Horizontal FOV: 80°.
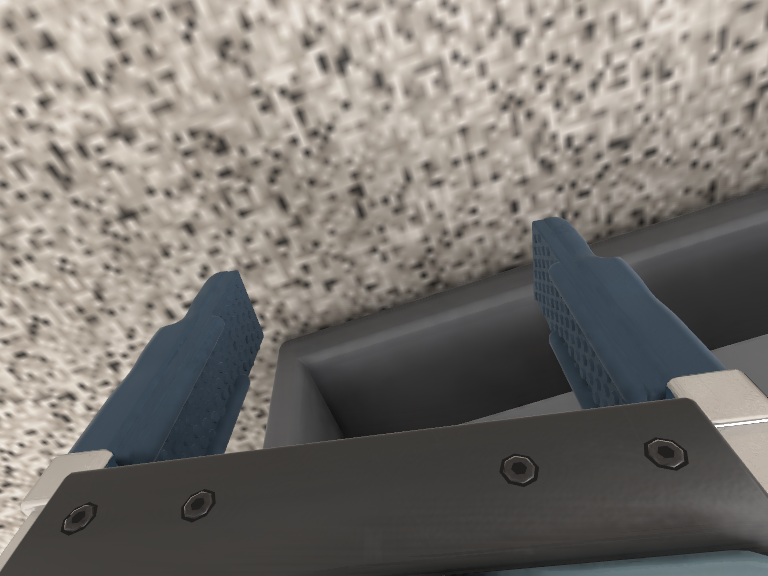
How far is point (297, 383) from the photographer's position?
26.1 centimetres

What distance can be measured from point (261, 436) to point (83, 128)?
0.763 ft

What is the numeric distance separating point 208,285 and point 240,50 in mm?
134

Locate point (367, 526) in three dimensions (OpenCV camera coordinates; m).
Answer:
(-0.002, 0.029, 0.055)

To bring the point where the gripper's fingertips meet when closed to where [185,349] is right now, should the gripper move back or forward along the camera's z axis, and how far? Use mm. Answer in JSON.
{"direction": "back", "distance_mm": 38}

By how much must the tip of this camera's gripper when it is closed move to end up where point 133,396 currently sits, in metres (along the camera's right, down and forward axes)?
(-0.057, 0.026, -0.052)

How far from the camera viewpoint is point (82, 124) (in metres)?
0.23

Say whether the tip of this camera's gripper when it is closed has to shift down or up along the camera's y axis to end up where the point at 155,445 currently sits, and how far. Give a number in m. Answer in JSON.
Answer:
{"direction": "down", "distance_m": 0.033}

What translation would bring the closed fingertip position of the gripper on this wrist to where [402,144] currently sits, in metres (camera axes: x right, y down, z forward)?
(0.009, -0.075, 0.092)

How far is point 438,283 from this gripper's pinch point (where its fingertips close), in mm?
143

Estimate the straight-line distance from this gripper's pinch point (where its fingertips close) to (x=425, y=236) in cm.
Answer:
12.7

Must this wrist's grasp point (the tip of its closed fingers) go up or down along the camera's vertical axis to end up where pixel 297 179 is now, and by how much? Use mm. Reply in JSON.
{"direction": "up", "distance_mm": 57}

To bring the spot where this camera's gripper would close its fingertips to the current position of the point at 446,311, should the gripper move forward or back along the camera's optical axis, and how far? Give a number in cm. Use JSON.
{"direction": "forward", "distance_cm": 11.9}

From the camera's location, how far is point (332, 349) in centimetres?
27.7

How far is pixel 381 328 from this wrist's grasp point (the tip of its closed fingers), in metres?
0.13

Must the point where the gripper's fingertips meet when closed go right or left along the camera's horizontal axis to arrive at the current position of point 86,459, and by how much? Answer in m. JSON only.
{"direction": "left", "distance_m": 0.057}

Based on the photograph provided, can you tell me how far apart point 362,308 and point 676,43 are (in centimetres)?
22.2

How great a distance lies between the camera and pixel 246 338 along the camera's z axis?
14.9 centimetres

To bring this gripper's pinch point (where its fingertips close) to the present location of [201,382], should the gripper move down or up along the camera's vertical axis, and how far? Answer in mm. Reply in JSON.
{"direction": "down", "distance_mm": 26}

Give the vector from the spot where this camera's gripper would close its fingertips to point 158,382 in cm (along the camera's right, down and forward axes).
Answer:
(-5.3, 2.4, -4.8)
